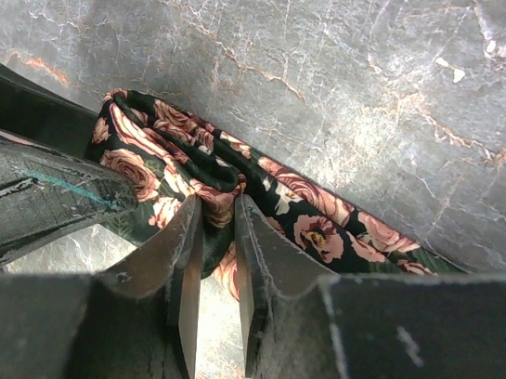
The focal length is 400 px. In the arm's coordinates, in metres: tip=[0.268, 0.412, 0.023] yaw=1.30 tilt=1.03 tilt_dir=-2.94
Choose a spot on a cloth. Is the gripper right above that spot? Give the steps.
Cloth: pixel (180, 158)
Where the gripper would land: (243, 198)
Offset right in the picture ≈ -0.011 m
Offset up in the picture ≈ 0.017 m
Picture right, in the arm's axes = (cos(yaw), sin(yaw)) = (cos(1.30), sin(1.30)) = (0.267, 0.964)
Picture up, in the arm's axes = (-sin(yaw), cos(yaw)) = (-0.964, 0.267)
Move = offset right * picture right + offset up * picture up = -0.011 * (0.267, 0.964) + 0.017 * (-0.964, 0.267) = (-0.019, -0.006) m
Target = tip + move = (0.268, 0.412) + (-0.019, -0.006) = (0.249, 0.406) m
Length of the move = sqrt((-0.019)^2 + (-0.006)^2) = 0.01992 m
Lined up (within 0.02 m)? 0.01992 < 0.02, so yes
